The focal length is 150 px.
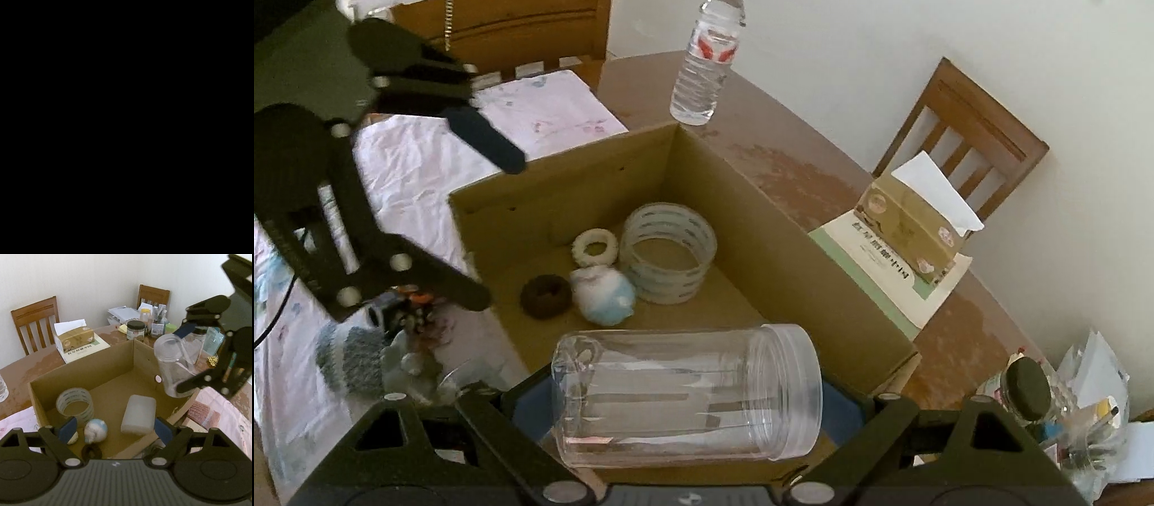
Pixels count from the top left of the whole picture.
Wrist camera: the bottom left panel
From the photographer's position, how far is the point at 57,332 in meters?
0.482

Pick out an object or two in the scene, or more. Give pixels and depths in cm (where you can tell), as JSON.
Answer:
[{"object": "white-and-blue ball toy", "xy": [96, 431], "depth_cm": 25.7}, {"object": "tissue box", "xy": [75, 338], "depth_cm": 48.1}, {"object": "open cardboard box", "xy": [86, 371], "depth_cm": 34.0}, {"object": "clear tape roll", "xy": [75, 404]}, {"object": "white foam block", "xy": [139, 414], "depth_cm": 29.1}, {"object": "empty clear plastic jar", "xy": [174, 363]}]

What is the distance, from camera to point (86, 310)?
1.212 m

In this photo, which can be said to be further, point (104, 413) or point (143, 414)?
point (104, 413)

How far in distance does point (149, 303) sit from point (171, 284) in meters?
0.338

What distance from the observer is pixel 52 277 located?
0.846 m

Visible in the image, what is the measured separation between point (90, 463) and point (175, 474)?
3.6 centimetres

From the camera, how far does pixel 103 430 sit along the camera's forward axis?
0.264 m

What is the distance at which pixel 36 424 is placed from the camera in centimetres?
29.3

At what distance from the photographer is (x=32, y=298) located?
84.7 cm

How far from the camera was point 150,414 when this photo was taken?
29.1 cm

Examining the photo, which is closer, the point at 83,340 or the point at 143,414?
the point at 143,414

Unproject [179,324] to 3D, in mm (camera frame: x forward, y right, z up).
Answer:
(1238, 502, 518)

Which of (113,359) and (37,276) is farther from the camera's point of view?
(37,276)

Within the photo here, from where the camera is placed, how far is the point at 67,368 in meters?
0.302

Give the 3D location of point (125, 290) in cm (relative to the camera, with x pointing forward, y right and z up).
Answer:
(132.0, 1.2, 93.1)

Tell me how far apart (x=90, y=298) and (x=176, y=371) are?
4.231 ft

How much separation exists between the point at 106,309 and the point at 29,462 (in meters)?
1.491
